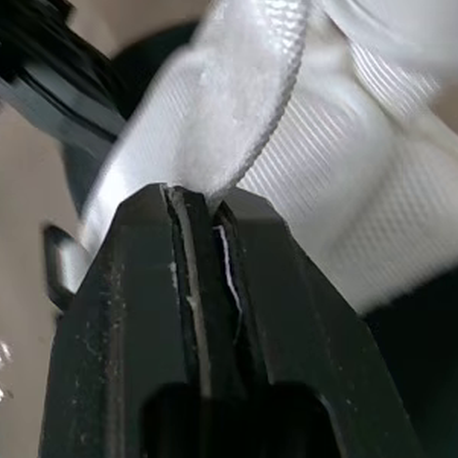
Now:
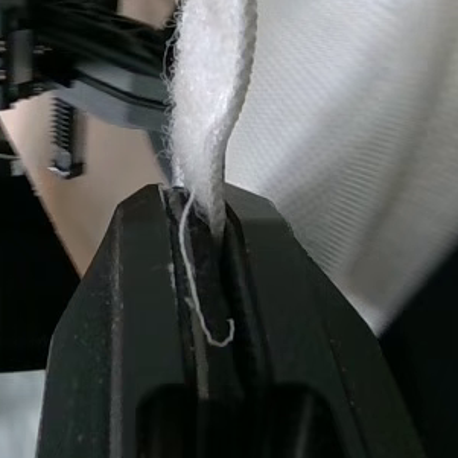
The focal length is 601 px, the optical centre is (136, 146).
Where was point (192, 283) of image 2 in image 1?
on the gripper
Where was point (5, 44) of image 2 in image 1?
out of view
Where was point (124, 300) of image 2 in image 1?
on the gripper
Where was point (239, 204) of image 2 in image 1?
on the gripper
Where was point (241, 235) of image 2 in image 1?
on the gripper
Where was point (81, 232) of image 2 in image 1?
out of view
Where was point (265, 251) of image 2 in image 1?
on the gripper
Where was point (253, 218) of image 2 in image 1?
on the gripper
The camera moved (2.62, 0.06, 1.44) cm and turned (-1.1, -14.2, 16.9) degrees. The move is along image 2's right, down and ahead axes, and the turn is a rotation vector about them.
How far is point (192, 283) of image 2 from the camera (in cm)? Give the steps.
Same point in image 1: it moves with the camera, so can't triangulate
Depth ≈ 6.6 cm
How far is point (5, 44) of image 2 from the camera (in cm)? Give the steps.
Same point in image 1: out of view, so can't triangulate
Depth ≈ 19.3 cm
